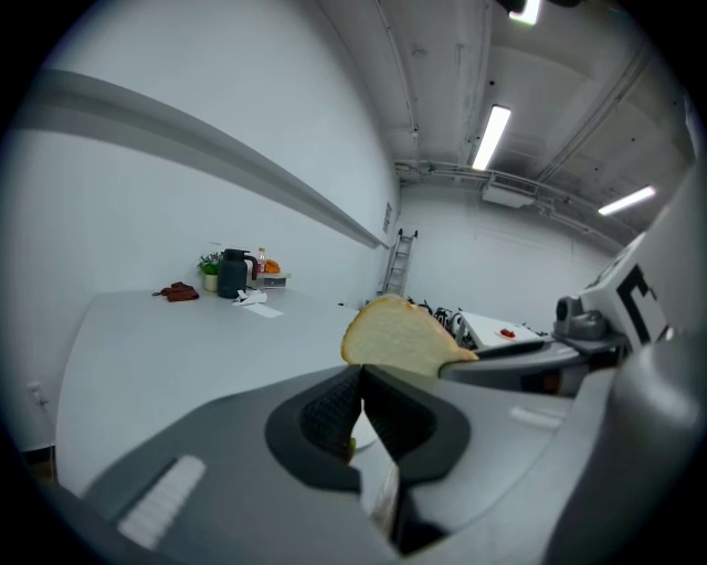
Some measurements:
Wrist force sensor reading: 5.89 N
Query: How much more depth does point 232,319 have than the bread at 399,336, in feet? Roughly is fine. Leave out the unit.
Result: 1
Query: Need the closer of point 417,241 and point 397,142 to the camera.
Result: point 397,142
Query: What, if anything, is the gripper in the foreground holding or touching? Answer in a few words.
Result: Nothing clearly visible
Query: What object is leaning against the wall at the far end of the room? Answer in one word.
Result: Ladder
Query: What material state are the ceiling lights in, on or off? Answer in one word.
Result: On
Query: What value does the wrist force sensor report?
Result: The wrist force sensor reports 5.89 N.
